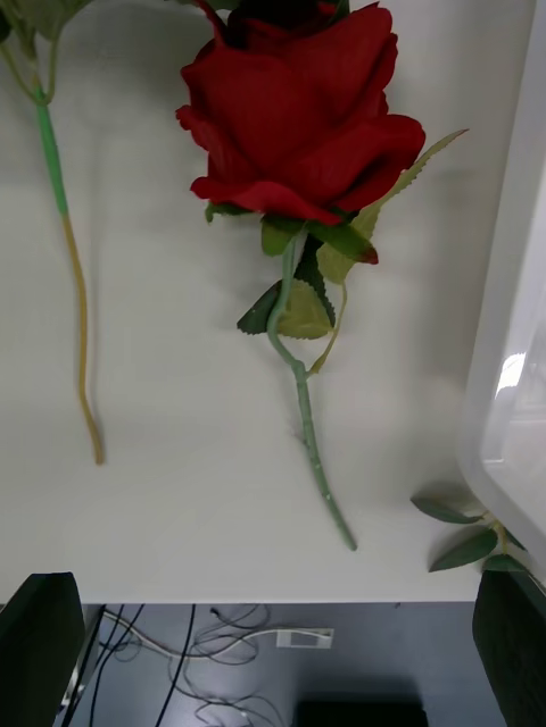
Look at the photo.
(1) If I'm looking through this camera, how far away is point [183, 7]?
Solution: It's 0.162 m away.
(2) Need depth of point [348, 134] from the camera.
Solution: I'd estimate 0.128 m.
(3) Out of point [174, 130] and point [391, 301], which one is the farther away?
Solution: It would be point [391, 301].
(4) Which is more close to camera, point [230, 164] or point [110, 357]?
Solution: Point [230, 164] is closest.
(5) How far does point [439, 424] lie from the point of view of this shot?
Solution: Depth: 0.257 m.
